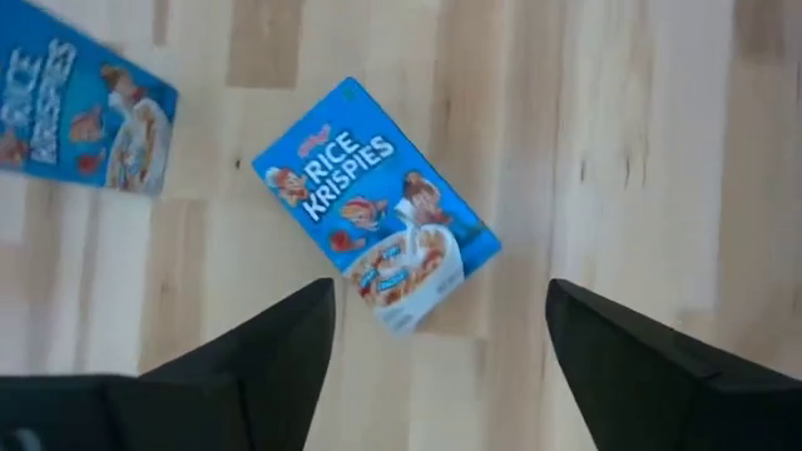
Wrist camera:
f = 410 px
Query: Which way, and how far, should the hand shift sideways to be centered on the blue cereal box located at x=402, y=236?
Result: left 0.5 in
Query: With 2 in more along my pointing direction, would I still be short of the blue cereal box located at x=402, y=236? Reply YES or NO.
Result: YES
